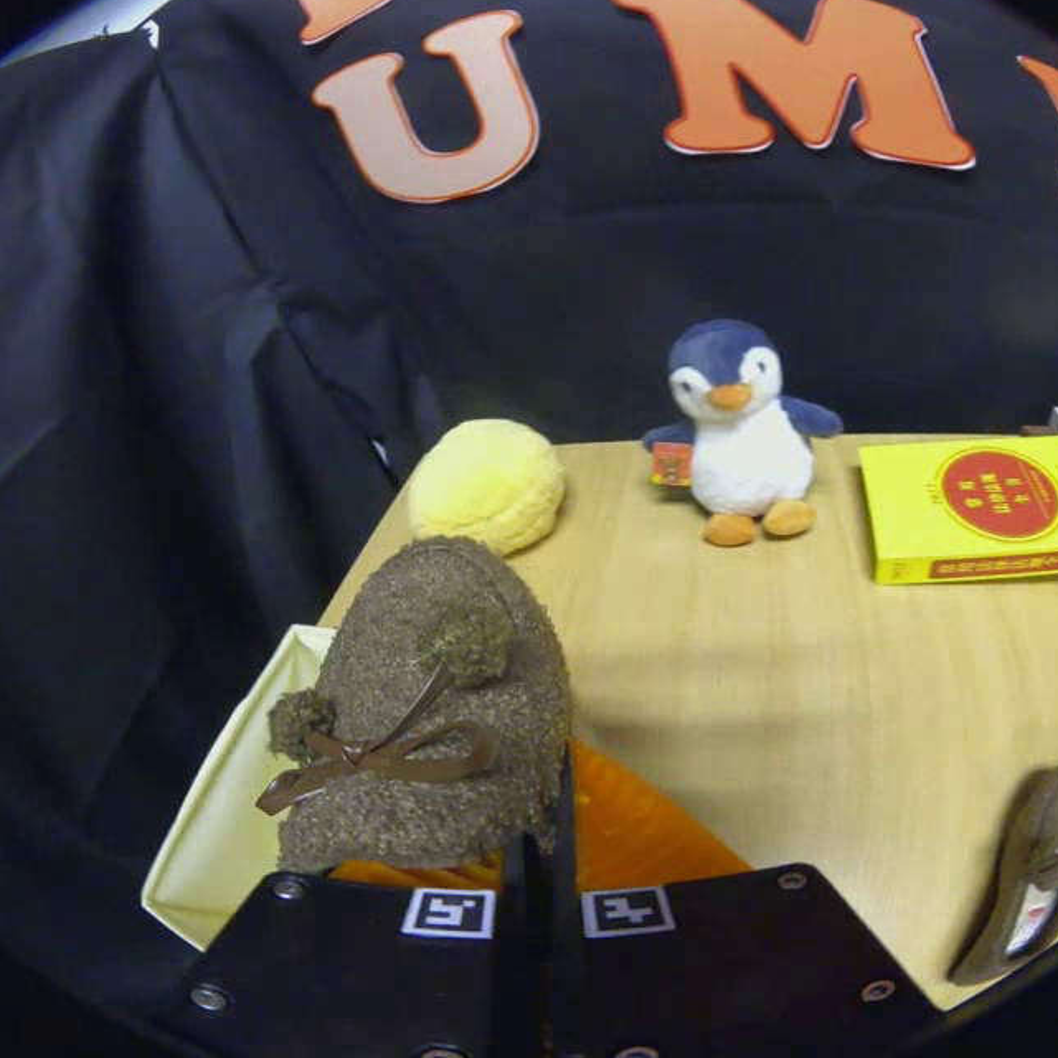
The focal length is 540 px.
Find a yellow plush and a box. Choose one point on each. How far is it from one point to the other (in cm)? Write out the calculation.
Yellow plush: at (487, 482), depth ≈ 50.7 cm
Box: at (221, 834), depth ≈ 23.2 cm
Offset across the image ≈ 29.7 cm
Depth offset = 50.7 − 23.2 = 27.5 cm
Distance = √(offset across the image² + depth offset²) = √(29.7² + 27.5²) = 40.5 cm
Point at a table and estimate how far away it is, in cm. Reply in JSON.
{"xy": [824, 702], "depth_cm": 35.3}
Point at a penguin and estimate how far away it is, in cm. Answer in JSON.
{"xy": [738, 434], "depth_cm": 45.7}
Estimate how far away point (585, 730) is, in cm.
39.4
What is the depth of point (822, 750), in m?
0.324
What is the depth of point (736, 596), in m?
0.453
